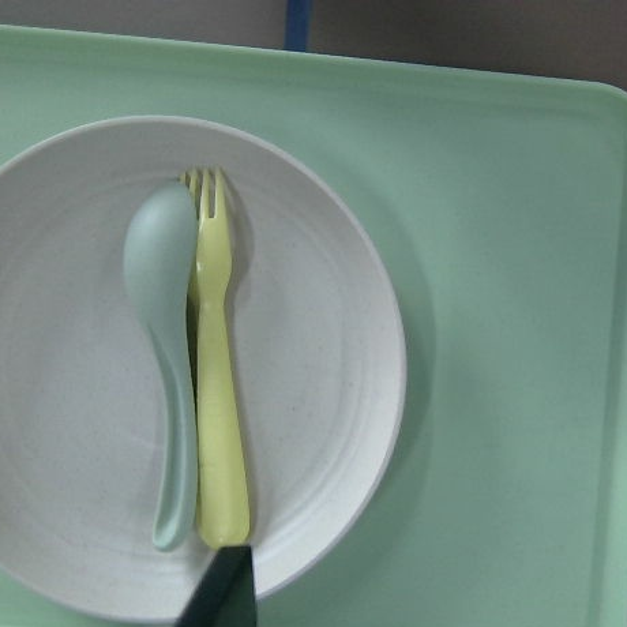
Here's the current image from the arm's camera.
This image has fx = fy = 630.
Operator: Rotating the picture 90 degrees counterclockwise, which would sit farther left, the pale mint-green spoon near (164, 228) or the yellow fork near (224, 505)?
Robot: The pale mint-green spoon
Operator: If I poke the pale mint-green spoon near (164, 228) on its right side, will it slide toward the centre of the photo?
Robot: No
